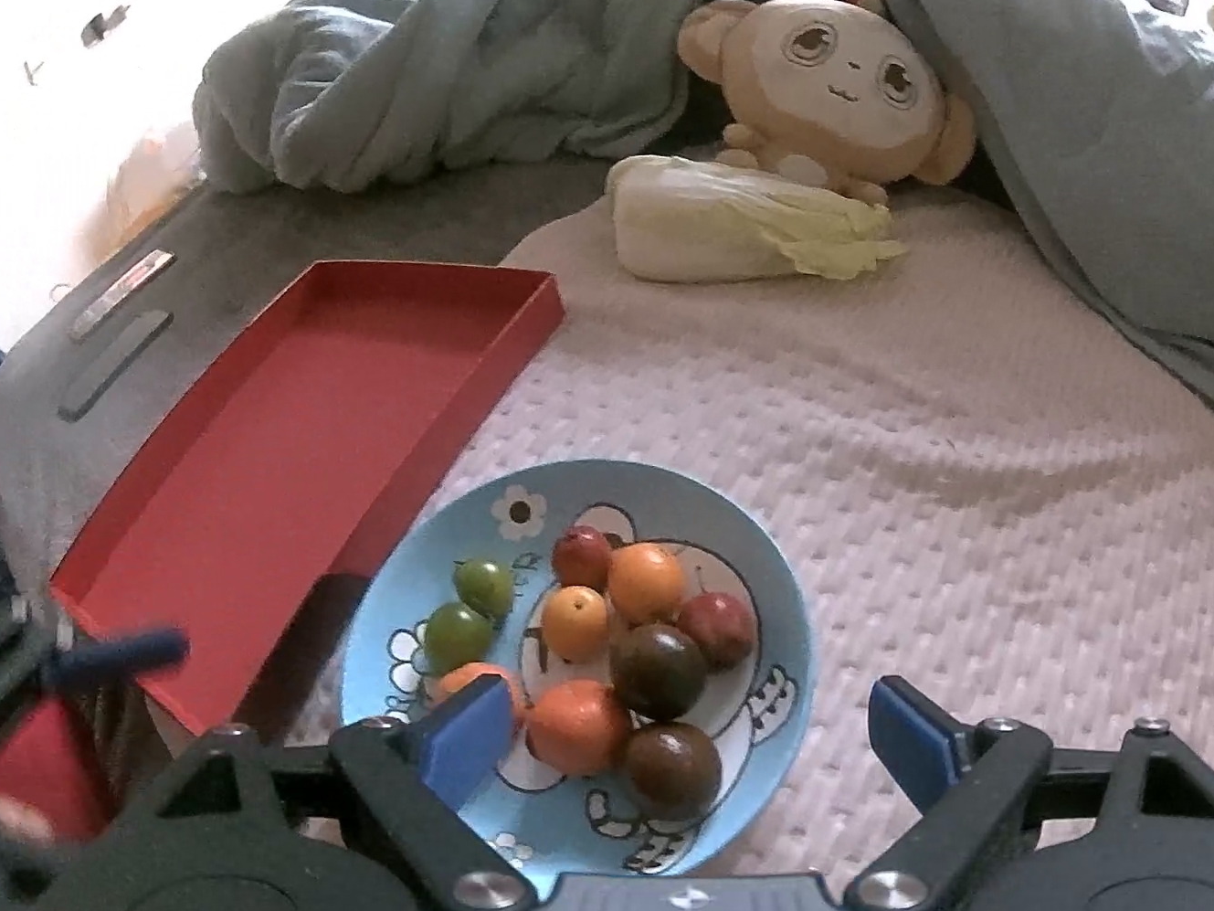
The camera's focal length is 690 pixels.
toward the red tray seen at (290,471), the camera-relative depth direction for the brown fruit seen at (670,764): farther
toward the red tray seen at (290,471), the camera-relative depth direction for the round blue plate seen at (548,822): farther
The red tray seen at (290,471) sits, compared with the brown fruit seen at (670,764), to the left in the photo.
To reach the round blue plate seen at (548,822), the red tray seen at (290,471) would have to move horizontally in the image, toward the right.
